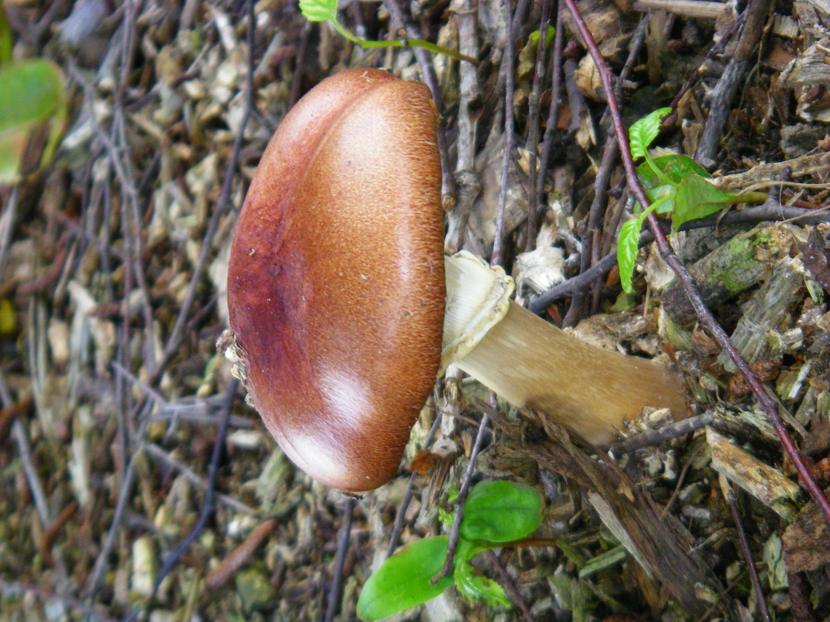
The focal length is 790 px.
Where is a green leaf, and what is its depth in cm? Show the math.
Location: (501, 511)
Endpoints: (461, 521), (543, 503)
Size in the image = √((543 − 461)² + (521 − 503)²) = 84 px
Physical size ≈ 1.9 cm
Distance = focal length × physical size ÷ size in the image = 790 × 1.9 ÷ 84 = 17.9 cm
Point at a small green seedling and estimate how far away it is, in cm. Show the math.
Location: (668, 191)
Endpoints: (632, 292), (670, 108)
Size in the image = √((670 − 632)² + (292 − 108)²) = 188 px
Physical size ≈ 3.6 cm
Distance = focal length × physical size ÷ size in the image = 790 × 3.6 ÷ 188 = 15.1 cm
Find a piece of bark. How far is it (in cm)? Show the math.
Location: (727, 272)
Endpoints: (662, 318), (787, 230)
Size in the image = √((787 − 662)² + (318 − 230)²) = 153 px
Physical size ≈ 3.2 cm
Distance = focal length × physical size ÷ size in the image = 790 × 3.2 ÷ 153 = 16.5 cm
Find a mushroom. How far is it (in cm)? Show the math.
Location: (388, 294)
Endpoints: (261, 158), (593, 440)
Size in the image = √((593 − 261)² + (440 − 158)²) = 436 px
Physical size ≈ 8.0 cm
Distance = focal length × physical size ÷ size in the image = 790 × 8.0 ÷ 436 = 14.5 cm
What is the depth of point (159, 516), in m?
0.276
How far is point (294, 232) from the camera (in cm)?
14.6
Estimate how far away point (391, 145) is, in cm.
13.8
